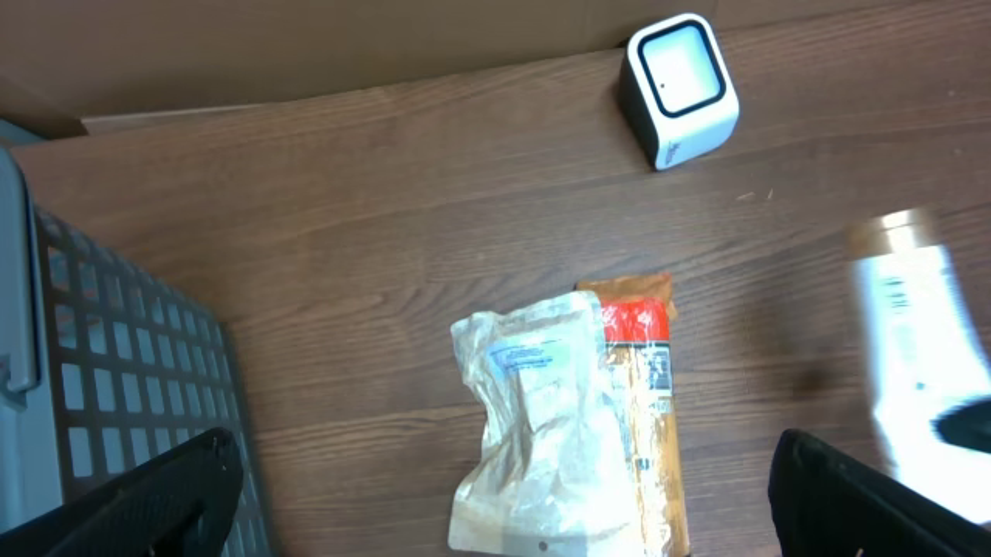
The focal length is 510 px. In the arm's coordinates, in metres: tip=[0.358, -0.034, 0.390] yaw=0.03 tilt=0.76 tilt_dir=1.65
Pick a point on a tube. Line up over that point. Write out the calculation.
Tube: at (926, 362)
Where the gripper would land: (512, 441)
Gap right in the picture: about 0.271 m
Gap up in the picture: about 0.053 m
Picture right, in the arm's axes = (cos(yaw), sin(yaw)) = (cos(0.03), sin(0.03)) = (1.000, 0.030)
Picture up, in the arm's axes = (-sin(yaw), cos(yaw)) = (-0.030, 1.000)
Move = gap right * picture right + gap up * picture up = 0.271 * (1.000, 0.030) + 0.053 * (-0.030, 1.000) = (0.269, 0.061) m
Target = tip + move = (0.358, -0.034) + (0.269, 0.061) = (0.627, 0.027) m
Distance to move = sqrt(0.269^2 + 0.061^2) = 0.276 m
Lined up before moving (within 0.02 m)? 0.276 >= 0.02, so no
